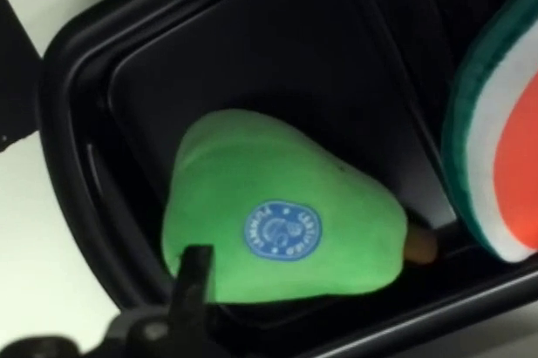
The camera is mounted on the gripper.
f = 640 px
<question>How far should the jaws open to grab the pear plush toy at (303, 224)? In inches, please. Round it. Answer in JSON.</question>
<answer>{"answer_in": 3}</answer>
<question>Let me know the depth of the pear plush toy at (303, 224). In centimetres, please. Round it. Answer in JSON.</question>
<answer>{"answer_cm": 18}</answer>
